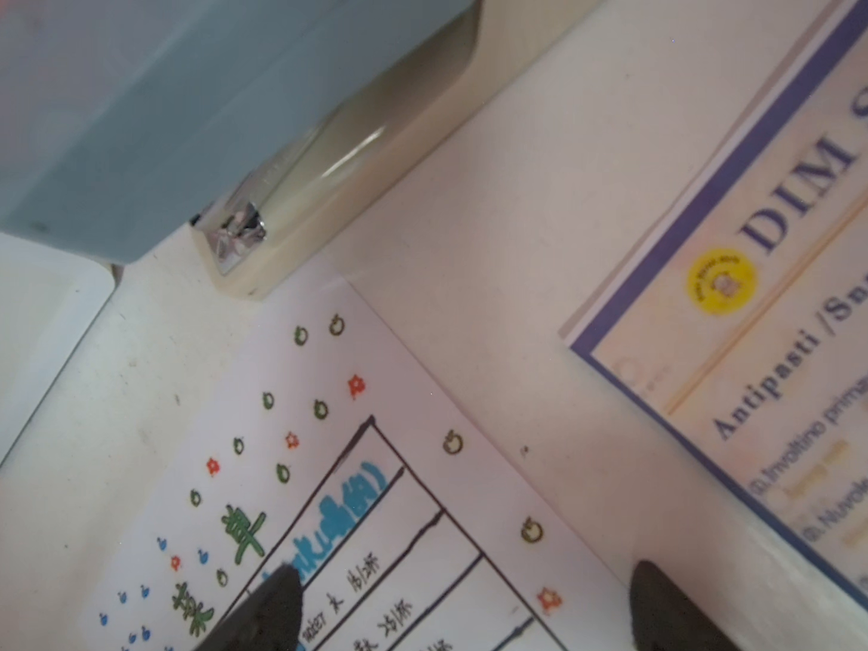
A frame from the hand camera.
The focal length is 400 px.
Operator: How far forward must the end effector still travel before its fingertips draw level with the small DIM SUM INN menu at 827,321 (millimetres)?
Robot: Something like 14 millimetres.
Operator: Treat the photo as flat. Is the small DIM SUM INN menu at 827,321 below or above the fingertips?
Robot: In the photo, the small DIM SUM INN menu at 827,321 is above the fingertips.
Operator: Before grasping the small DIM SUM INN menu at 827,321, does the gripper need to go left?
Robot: nope
